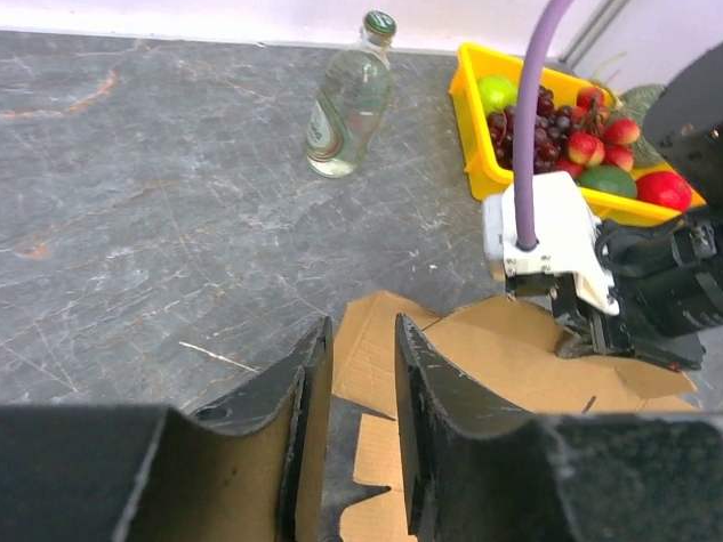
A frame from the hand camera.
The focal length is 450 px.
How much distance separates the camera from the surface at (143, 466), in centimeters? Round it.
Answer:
3 centimeters
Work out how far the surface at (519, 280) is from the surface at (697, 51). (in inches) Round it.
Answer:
29 inches
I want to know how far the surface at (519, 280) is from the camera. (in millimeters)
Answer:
213 millimeters
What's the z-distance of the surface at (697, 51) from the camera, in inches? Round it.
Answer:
27 inches
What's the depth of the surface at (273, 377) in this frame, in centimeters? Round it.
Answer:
10 centimeters
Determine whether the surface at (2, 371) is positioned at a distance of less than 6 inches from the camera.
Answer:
no
